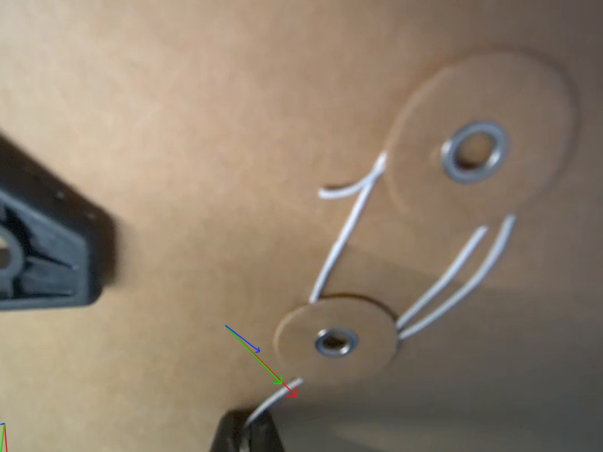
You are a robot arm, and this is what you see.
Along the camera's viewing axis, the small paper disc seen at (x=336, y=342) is eighty-four millimetres out.
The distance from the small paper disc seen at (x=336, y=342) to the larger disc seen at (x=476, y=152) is forty-four millimetres.
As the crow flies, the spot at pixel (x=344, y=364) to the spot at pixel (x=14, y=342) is seventy-five millimetres.
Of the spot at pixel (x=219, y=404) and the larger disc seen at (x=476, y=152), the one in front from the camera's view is the larger disc seen at (x=476, y=152).
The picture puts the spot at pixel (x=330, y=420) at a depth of ninety-six millimetres.
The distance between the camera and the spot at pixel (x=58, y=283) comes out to sixty-one millimetres.
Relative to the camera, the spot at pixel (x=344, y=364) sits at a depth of eighty-four millimetres.
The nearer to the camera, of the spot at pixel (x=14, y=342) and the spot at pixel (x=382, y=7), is the spot at pixel (x=382, y=7).
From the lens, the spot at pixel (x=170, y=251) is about sixty-six millimetres away.
